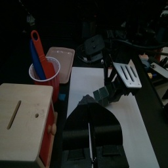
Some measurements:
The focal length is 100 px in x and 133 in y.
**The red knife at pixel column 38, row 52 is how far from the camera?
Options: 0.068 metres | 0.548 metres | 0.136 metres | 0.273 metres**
0.273 metres

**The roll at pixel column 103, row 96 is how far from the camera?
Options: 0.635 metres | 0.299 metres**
0.299 metres

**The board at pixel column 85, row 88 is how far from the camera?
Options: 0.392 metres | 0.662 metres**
0.392 metres

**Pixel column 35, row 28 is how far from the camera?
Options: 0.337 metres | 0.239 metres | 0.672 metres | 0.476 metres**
0.672 metres

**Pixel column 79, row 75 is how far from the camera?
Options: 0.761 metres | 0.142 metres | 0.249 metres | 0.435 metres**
0.435 metres

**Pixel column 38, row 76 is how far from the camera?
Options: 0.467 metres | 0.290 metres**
0.290 metres

